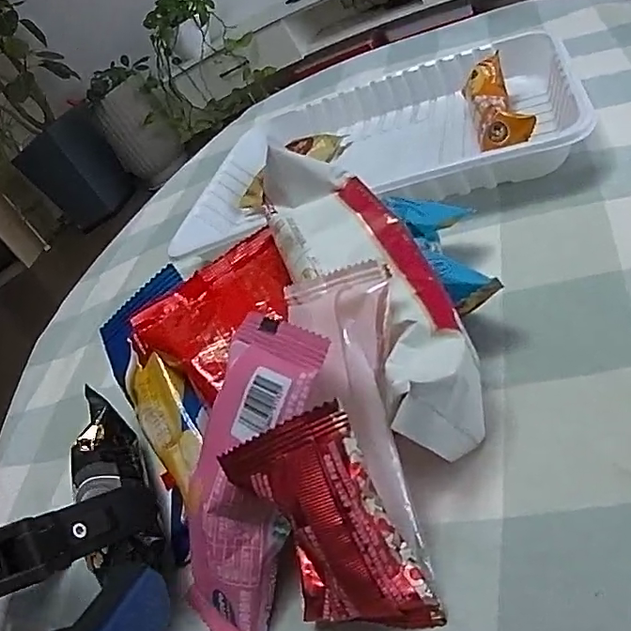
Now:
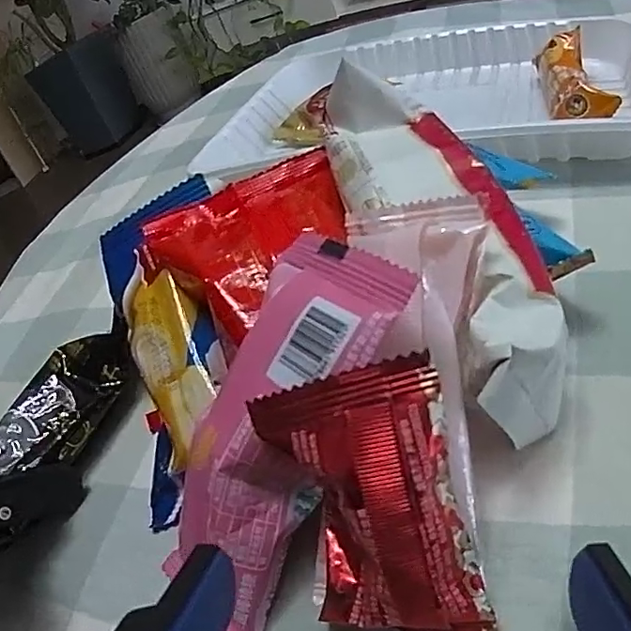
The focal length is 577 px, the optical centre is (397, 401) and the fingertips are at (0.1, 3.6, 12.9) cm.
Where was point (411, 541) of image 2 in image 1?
[349, 547]
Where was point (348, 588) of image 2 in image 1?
[319, 591]
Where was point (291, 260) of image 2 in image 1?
[242, 337]
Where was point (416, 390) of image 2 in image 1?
[332, 430]
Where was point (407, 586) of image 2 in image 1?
[355, 583]
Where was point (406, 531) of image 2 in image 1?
[343, 540]
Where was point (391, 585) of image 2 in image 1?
[342, 583]
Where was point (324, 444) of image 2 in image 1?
[274, 481]
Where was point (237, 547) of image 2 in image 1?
[232, 571]
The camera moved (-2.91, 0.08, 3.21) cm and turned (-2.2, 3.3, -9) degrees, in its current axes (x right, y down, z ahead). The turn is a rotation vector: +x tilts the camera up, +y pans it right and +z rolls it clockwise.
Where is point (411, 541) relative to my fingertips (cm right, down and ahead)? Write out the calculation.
Same point in image 1: (349, 547)
Lens distortion: small
Without the rotation = (349, 547) rotated by (2.2, -3.3, 9) degrees = (295, 513)
Shift in x = 295 - 411 = -116 px
Pixels from centre = 295 - 397 = -102 px
Depth = (focal length × move right - pixels from centre × move ahead) / shift = (577 × (-2.91) - (-102) × 3.21) / (-116) = (-1679.07 - (-327.42)) / (-116) = -1351.65 / (-116) = 11.7 cm
Right of the camera = (x - centre x) × depth / focal length = (411 - 397) × 11.7 / 577 = 0.3 cm
Down from the camera = (y - centre y) × depth / focal length = (541 - 401) × 11.7 / 577 = 2.8 cm
From the fingertips = (right, down, depth) - fingertips = (0.3, 2.8, 11.7) - (0.1, 3.6, 12.9) = (0.2, -0.8, -1.2) cm
Between the fingers? maybe
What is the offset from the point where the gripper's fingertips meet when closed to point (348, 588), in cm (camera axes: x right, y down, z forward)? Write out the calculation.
Same point in image 1: (319, 591)
Lens distortion: small
Without the rotation = (319, 591) rotated by (2.2, -3.3, 9) degrees = (259, 552)
Shift in x = 259 - 348 = -89 px
Pixels from centre = 259 - 397 = -138 px
Depth = (focal length × move right - pixels from centre × move ahead) / shift = (577 × (-2.91) - (-138) × 3.21) / (-89) = (-1679.07 - (-442.98)) / (-89) = -1236.09 / (-89) = 13.9 cm
Right of the camera ≈ -1.2 cm
Down from the camera ≈ 4.7 cm
From the fingertips = (right, down, depth) - fingertips = (-1.2, 4.7, 13.9) - (0.1, 3.6, 12.9) = (-1.3, 1.1, 1.0) cm
Between the fingers? maybe
